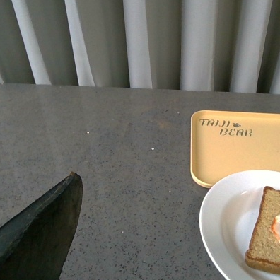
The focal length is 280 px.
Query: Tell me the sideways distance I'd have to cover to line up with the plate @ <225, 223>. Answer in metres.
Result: Approximately 0.065 metres to the right.
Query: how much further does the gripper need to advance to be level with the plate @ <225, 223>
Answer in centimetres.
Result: About 17.2 centimetres.
